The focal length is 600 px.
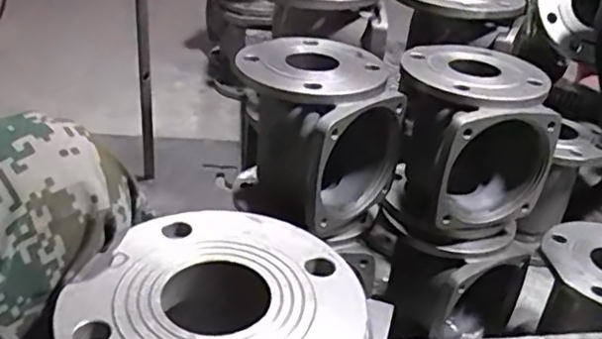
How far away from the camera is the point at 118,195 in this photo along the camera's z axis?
0.395 metres

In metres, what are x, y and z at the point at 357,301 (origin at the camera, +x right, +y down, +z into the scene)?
(0.036, 0.083, 0.378)

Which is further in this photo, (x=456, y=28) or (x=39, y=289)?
(x=456, y=28)

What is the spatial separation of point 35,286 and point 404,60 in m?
0.546

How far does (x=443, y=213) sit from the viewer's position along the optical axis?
2.384 ft

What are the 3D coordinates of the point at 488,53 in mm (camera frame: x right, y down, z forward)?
(250, -155, 804)

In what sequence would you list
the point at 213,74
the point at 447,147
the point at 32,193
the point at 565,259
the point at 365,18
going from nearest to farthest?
the point at 32,193 → the point at 447,147 → the point at 565,259 → the point at 365,18 → the point at 213,74

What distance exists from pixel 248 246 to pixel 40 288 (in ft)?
0.431

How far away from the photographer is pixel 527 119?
689 mm

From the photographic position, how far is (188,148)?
1.329m

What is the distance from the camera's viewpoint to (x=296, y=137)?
761 millimetres

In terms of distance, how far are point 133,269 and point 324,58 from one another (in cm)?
41.9

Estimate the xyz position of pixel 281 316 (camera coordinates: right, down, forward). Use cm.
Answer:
(-1.2, 8.8, 35.9)

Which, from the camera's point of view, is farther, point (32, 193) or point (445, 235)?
point (445, 235)

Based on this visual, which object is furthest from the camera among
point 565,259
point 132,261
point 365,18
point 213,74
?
point 213,74

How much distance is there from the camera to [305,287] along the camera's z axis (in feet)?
1.246

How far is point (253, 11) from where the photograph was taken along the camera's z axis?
1.394 meters

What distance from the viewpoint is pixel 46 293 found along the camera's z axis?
365 mm

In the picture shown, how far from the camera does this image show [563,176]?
1095 mm

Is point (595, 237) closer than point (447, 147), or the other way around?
point (447, 147)

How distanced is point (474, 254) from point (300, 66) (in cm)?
31.8

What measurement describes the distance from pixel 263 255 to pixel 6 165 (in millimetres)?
167

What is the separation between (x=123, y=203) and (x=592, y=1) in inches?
34.83
